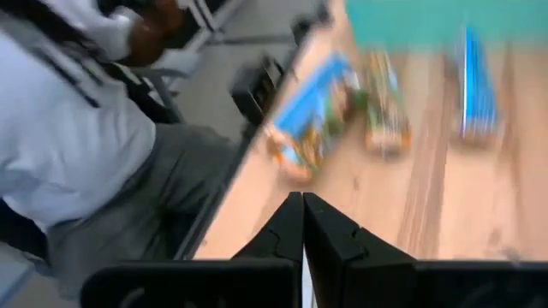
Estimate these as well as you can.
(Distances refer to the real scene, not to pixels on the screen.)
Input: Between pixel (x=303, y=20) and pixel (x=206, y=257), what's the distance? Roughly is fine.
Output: roughly 368mm
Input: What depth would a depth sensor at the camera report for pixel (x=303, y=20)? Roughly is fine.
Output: roughly 428mm
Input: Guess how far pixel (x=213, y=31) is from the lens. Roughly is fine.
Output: roughly 2616mm
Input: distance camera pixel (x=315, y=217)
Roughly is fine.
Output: roughly 82mm
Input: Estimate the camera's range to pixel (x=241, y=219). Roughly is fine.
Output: roughly 249mm
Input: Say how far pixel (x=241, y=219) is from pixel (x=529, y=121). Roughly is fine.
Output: roughly 253mm
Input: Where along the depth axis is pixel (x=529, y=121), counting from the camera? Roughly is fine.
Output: roughly 224mm
